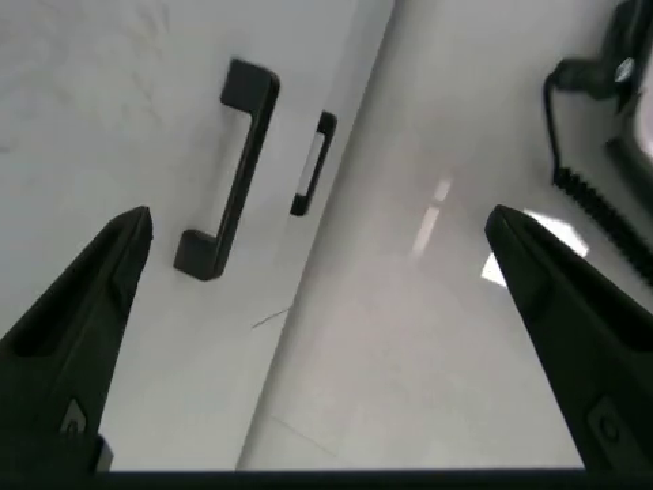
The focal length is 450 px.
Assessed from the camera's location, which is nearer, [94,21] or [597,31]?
[94,21]

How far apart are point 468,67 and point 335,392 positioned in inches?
17.85

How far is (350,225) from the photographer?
0.60m

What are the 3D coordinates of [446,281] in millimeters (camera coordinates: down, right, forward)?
(45, 147, 554)

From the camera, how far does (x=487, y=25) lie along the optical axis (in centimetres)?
51.5

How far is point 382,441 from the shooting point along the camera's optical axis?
603mm

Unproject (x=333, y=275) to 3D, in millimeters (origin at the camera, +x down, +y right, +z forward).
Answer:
(43, 10, 611)

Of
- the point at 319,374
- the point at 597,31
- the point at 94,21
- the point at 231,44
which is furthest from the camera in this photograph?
the point at 319,374

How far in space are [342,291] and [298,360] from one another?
126 mm

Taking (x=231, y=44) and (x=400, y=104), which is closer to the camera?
(x=231, y=44)

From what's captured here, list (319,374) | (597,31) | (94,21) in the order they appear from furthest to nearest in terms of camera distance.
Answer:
(319,374), (597,31), (94,21)

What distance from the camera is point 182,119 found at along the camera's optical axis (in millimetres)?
211

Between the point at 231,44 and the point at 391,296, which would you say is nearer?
the point at 231,44

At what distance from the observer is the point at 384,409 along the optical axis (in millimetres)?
599

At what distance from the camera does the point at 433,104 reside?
546mm

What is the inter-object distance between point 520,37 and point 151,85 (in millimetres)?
456

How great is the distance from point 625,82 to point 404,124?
246 millimetres

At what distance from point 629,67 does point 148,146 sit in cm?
35.8

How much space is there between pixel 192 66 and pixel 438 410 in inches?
20.18

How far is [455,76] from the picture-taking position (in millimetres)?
533

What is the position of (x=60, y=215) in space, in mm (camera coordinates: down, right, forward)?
(-12, -110, 174)

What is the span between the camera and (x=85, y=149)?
0.17 metres

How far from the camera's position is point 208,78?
0.22m
